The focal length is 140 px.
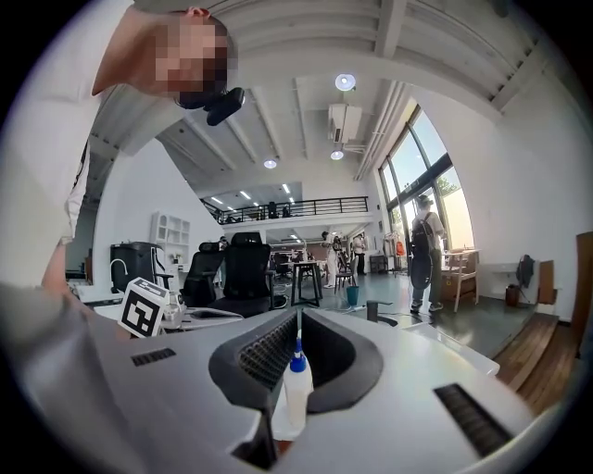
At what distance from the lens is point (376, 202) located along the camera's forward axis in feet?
18.882

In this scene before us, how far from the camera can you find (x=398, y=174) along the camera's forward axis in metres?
4.233

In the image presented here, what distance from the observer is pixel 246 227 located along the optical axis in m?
7.109

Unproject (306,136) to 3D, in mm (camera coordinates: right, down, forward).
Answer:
(261, -4770, 5596)

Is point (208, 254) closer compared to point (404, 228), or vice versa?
point (208, 254)

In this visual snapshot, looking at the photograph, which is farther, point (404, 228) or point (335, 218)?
point (335, 218)

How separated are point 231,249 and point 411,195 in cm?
503.7

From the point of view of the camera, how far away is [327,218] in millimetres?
6727

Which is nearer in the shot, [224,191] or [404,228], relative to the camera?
[404,228]

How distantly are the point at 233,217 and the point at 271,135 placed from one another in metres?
4.939

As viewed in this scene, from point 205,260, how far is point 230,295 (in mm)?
646

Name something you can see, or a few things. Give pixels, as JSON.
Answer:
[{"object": "bottle", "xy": [296, 393]}]

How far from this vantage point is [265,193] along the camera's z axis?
300.77 inches

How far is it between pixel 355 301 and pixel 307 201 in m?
5.716

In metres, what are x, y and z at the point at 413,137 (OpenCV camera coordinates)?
(3.346, -3.019, 2.875)

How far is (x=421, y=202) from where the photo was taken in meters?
1.609

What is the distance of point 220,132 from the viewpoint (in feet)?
16.207

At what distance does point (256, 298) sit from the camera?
134.8cm
